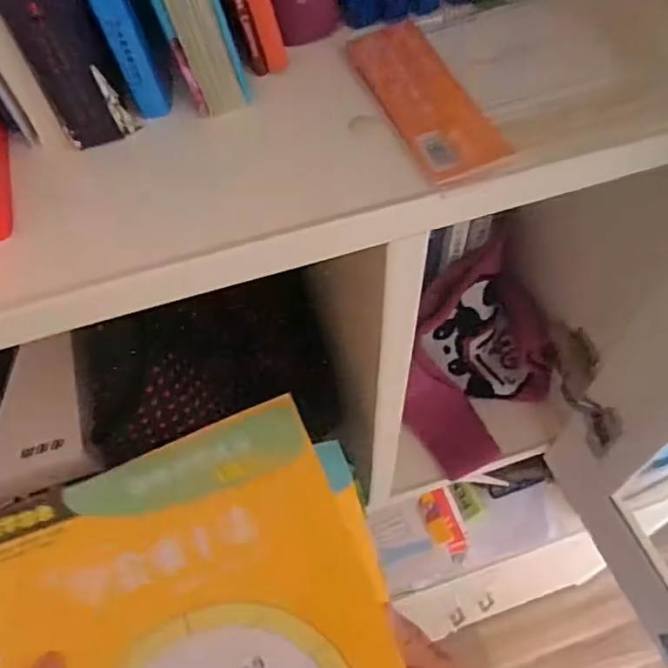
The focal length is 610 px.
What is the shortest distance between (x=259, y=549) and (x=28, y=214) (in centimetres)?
24.1

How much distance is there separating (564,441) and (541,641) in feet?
3.874

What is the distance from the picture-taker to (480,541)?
0.901 meters

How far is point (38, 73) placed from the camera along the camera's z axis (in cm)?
24.2

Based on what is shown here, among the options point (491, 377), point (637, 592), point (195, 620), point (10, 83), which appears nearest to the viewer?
point (10, 83)

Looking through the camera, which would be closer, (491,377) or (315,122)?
(315,122)

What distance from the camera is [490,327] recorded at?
0.592 meters

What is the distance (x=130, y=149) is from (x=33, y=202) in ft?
0.157

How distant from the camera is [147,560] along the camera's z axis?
0.383m

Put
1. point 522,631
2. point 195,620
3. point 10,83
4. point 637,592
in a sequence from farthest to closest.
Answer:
point 522,631 → point 637,592 → point 195,620 → point 10,83

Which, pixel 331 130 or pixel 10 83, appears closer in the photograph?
pixel 10 83

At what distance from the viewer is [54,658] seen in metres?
0.357

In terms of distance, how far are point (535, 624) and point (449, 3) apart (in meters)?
1.525

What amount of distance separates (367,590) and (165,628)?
125 mm

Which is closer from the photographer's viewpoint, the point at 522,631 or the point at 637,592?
the point at 637,592

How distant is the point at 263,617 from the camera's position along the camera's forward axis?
375mm

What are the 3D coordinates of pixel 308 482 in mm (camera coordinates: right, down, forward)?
(-17, 96, 397)

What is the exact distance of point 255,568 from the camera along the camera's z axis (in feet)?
1.254

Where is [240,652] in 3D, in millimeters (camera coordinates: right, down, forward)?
(-56, 192, 368)

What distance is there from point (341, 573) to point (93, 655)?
15.4 cm

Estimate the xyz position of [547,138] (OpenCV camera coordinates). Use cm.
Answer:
(9.0, -8.2, 25.7)

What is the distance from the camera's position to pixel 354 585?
0.379 metres

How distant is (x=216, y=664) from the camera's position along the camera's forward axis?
367 millimetres
